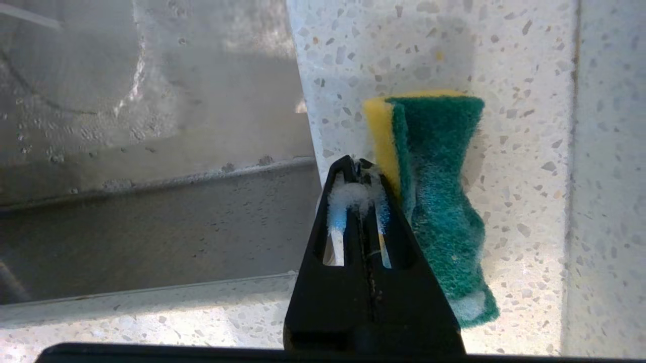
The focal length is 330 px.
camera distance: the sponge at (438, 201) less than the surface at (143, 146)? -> yes
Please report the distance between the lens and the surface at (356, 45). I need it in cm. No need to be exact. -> Estimated at 12 centimeters.
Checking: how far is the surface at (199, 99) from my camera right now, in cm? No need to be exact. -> It's about 37 centimeters away.
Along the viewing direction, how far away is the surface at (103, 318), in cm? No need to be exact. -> Roughly 17 centimeters from the viewpoint.
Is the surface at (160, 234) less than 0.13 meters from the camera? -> no
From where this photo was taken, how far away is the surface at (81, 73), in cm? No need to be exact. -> I'd say 37 centimeters.
